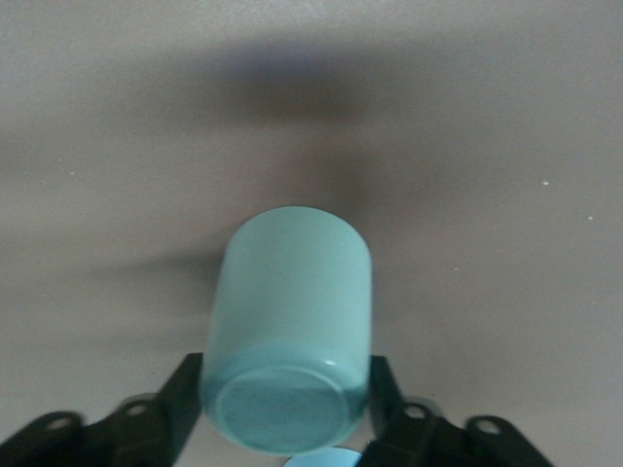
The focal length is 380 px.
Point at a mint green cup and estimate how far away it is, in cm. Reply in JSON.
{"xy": [284, 386], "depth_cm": 11.9}
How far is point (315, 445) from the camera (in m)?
0.133
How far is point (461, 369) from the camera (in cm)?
22.8
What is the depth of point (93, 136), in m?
0.163
